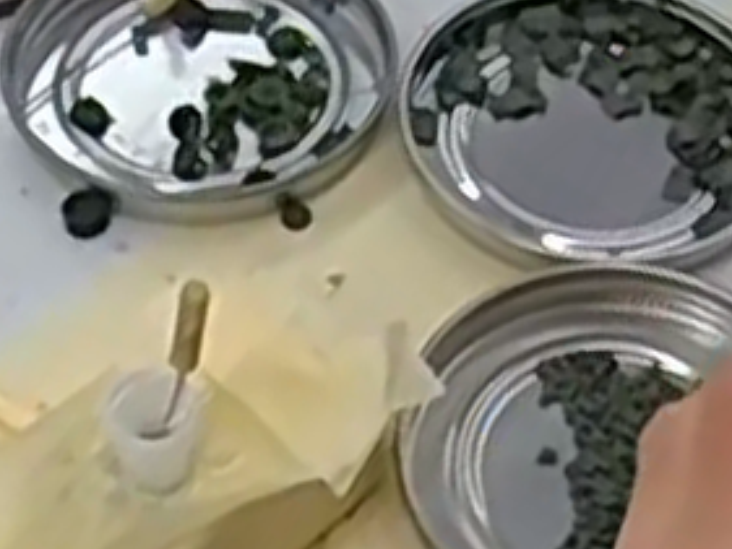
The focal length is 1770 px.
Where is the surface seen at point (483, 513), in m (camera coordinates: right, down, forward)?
(0.021, 0.042, 0.313)

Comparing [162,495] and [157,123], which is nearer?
[162,495]

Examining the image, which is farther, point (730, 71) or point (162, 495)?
point (730, 71)

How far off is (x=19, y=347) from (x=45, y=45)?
77mm

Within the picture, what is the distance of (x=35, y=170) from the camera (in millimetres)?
359

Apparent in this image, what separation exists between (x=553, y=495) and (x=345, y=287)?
5.9cm

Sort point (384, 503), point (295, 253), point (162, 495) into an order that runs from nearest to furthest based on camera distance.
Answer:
1. point (162, 495)
2. point (384, 503)
3. point (295, 253)

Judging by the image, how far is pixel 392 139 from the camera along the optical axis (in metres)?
0.364

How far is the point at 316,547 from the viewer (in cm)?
30.8

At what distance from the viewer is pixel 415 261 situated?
13.68 inches

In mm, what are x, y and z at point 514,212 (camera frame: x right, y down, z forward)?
(30, -13, 355)

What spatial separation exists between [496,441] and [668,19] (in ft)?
0.367

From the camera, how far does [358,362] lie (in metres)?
0.292

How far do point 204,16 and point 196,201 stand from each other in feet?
0.177

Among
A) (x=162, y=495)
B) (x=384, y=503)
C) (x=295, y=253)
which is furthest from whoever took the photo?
(x=295, y=253)

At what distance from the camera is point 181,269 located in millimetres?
346

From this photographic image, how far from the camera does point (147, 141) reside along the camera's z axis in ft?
1.196

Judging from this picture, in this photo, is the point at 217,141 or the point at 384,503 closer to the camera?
the point at 384,503

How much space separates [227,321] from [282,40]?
4.14 inches

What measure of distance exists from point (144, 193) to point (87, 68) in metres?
0.038

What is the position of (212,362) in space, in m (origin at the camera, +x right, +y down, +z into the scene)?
(-0.025, 0.015, 0.292)

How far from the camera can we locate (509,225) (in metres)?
0.353

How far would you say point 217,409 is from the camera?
287mm
